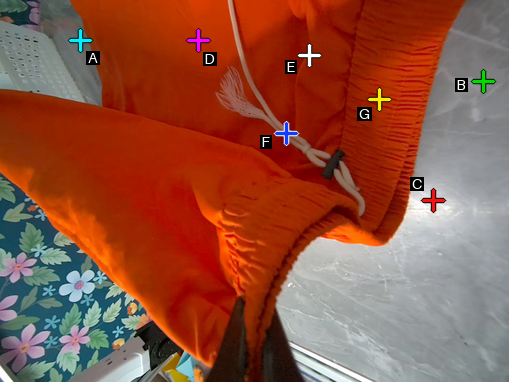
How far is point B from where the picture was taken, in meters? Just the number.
0.123
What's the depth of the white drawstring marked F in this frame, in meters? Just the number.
0.189
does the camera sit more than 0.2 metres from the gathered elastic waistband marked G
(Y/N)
N.
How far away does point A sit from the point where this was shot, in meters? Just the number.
0.386
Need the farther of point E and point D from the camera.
point D
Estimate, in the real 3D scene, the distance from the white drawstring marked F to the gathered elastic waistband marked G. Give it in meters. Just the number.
0.072
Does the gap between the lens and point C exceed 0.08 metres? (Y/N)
Y.
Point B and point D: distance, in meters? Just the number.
0.235
